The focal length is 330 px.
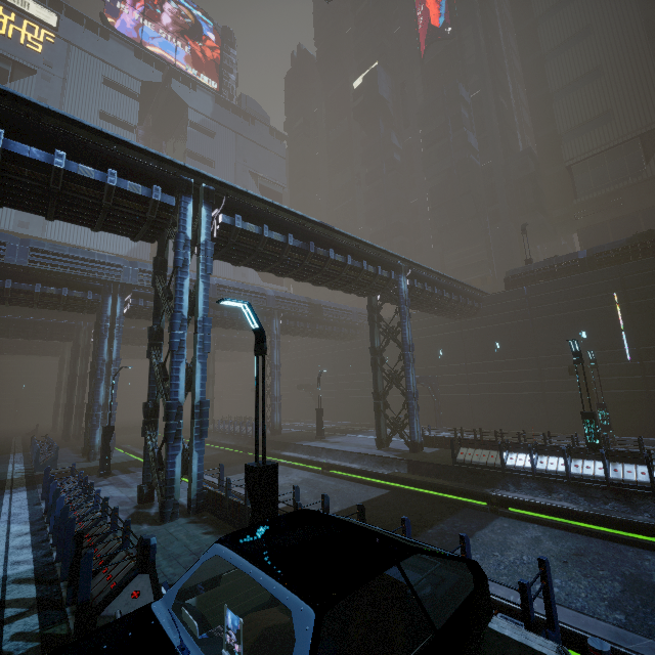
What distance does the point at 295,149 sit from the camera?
256 feet

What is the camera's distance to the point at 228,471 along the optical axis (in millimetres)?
21719

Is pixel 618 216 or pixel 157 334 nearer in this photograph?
pixel 157 334

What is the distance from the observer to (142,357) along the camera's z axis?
51.5 m

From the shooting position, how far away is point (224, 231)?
13516mm

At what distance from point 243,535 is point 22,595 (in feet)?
23.4

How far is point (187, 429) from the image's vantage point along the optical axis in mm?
41281

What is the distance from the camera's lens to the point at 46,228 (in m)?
41.6

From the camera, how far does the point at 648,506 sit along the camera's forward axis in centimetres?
1097

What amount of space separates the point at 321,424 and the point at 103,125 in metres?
54.2

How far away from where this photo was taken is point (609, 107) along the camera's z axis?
37.1 meters

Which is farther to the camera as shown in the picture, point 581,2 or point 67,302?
point 581,2

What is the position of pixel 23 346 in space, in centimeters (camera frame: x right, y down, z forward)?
(-3887, 242, 4181)

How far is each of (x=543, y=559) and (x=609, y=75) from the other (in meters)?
54.3

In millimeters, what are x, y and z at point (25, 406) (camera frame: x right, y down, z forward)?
(-57167, 14993, 61906)

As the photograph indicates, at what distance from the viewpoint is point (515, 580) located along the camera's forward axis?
328 inches

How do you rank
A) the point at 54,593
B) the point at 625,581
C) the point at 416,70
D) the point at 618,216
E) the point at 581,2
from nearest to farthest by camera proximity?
the point at 54,593 → the point at 625,581 → the point at 618,216 → the point at 581,2 → the point at 416,70

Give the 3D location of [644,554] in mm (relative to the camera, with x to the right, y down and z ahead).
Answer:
(9052, 6478, 9359)

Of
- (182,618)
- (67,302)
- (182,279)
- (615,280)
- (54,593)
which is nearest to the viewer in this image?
(182,618)

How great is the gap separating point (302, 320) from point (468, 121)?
132ft

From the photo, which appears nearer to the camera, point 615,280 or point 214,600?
point 214,600

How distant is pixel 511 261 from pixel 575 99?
20095 mm

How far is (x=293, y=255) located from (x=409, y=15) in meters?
72.2
